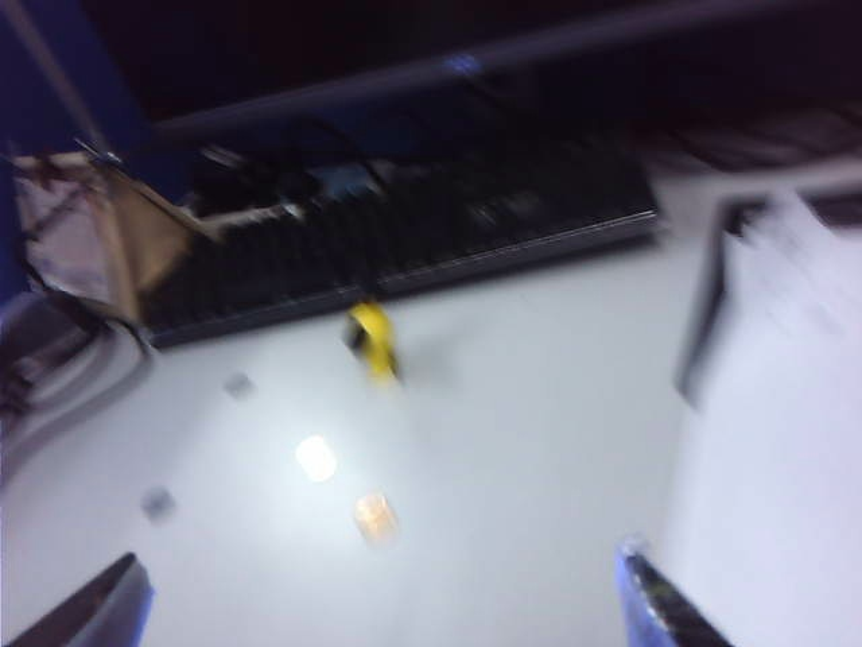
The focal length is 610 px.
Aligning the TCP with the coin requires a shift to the left.
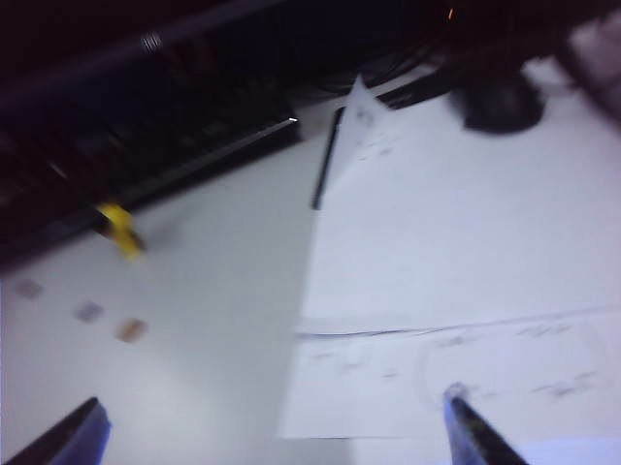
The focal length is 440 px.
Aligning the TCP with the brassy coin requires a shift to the left.
